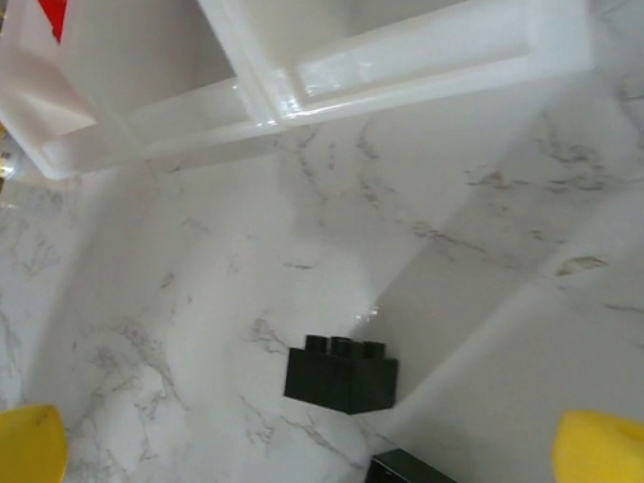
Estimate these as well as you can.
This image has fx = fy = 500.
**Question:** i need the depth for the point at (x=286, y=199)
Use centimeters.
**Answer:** Roughly 25.0 cm from the viewpoint.

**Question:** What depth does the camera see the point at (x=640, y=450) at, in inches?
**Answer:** I'd estimate 2.9 in.

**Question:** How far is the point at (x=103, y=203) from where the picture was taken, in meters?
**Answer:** That's 0.367 m.

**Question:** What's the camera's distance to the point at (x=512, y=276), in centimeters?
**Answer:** 17.5 cm, roughly.

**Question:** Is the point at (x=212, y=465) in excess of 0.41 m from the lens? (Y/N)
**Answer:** N.

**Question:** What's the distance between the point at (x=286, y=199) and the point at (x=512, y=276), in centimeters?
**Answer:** Straight line: 11.7 cm.

